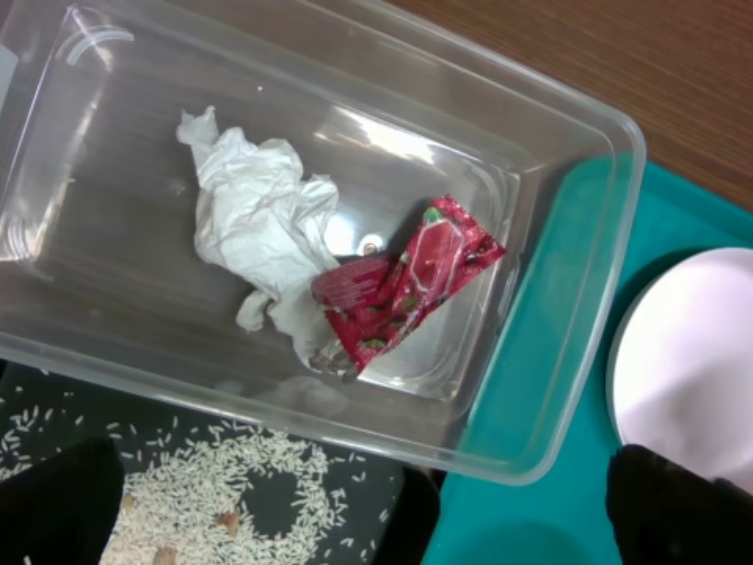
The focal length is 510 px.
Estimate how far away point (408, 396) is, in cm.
33.5
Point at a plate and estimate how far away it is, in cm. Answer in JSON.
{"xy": [722, 366], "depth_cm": 37.6}
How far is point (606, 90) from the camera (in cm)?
36.0
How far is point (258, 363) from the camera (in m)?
0.313
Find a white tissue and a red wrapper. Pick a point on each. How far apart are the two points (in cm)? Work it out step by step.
White tissue: pixel (262, 214), depth ~ 26.2 cm
Red wrapper: pixel (381, 292), depth ~ 29.2 cm
Offset in the image plane ~ 7.4 cm
Depth offset = 29.2 - 26.2 = 3.0 cm
Straight-line distance = sqrt(offset in the image plane**2 + depth offset**2) = sqrt(7.4**2 + 3.0**2) = 8.0 cm
